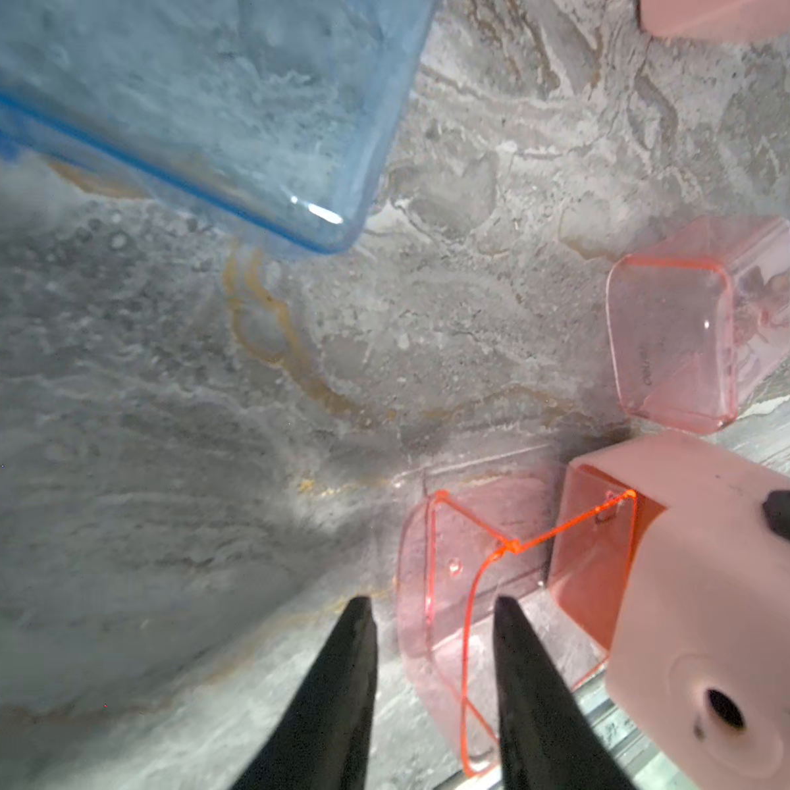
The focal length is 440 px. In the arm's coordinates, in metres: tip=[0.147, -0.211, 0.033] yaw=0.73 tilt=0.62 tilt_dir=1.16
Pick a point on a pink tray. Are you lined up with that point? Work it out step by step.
Pink tray: pixel (447, 582)
Where the gripper would land, going straight down: (384, 563)
Gap right in the picture ≈ 0.021 m
Gap up in the picture ≈ -0.013 m
Picture right, in the arm's axes = (cos(yaw), sin(yaw)) = (cos(0.73), sin(0.73)) = (0.745, 0.667)
Picture up, in the arm's axes = (-sin(yaw), cos(yaw)) = (-0.667, 0.745)
Move = gap right × picture right + gap up × picture up = 0.021 × (0.745, 0.667) + (-0.013) × (-0.667, 0.745) = (0.024, 0.004) m
Goal = tip + move = (0.147, -0.211) + (0.024, 0.004) = (0.171, -0.207) m
Distance to move = √(0.024² + 0.004²) = 0.024 m
Lined up (within 0.02 m)? 0.024 ≥ 0.02, so no
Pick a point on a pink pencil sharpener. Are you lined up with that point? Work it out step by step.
Pink pencil sharpener: pixel (755, 616)
Where the gripper would land, going straight down: (384, 563)
Gap right in the picture ≈ 0.053 m
Gap up in the picture ≈ 0.005 m, ignoring height (the point only appears below the landing spot because of the viewpoint)
Picture right, in the arm's axes = (cos(yaw), sin(yaw)) = (cos(0.73), sin(0.73)) = (0.745, 0.667)
Picture up, in the arm's axes = (-sin(yaw), cos(yaw)) = (-0.667, 0.745)
Move = gap right × picture right + gap up × picture up = 0.053 × (0.745, 0.667) + 0.005 × (-0.667, 0.745) = (0.036, 0.039) m
Goal = tip + move = (0.147, -0.211) + (0.036, 0.039) = (0.183, -0.172) m
Distance to move = √(0.036² + 0.039²) = 0.053 m
Lined up (within 0.02 m)? 0.053 ≥ 0.02, so no
